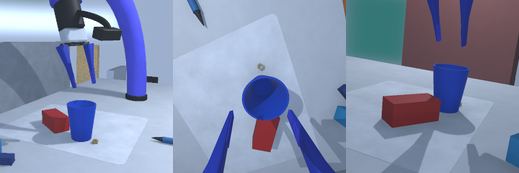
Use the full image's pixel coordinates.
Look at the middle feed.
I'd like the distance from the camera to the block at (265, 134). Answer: 9.2 inches, roughly.
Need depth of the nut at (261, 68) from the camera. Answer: It's about 9.1 inches away.
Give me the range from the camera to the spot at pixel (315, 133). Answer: The camera is 11.2 inches from the spot at pixel (315, 133).
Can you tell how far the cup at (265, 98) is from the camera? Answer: About 9.2 inches.
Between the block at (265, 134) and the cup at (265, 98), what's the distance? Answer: 3.2 inches or so.
